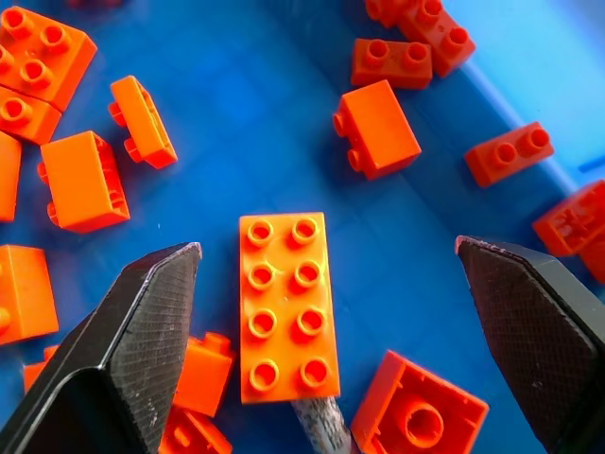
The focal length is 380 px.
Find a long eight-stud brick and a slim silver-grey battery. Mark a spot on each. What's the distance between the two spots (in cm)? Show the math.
Long eight-stud brick: pixel (283, 302), depth: about 11.6 cm
Slim silver-grey battery: pixel (319, 426), depth: about 11.1 cm
Gap in the image plane: about 3.8 cm
Depth gap = 11.6 - 11.1 = 0.5 cm
Total distance = sqrt(gap in the image plane^2 + depth gap^2) = sqrt(3.8^2 + 0.5^2) = 3.8 cm
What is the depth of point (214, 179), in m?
0.14
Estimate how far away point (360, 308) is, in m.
0.13
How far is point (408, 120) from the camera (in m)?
0.15
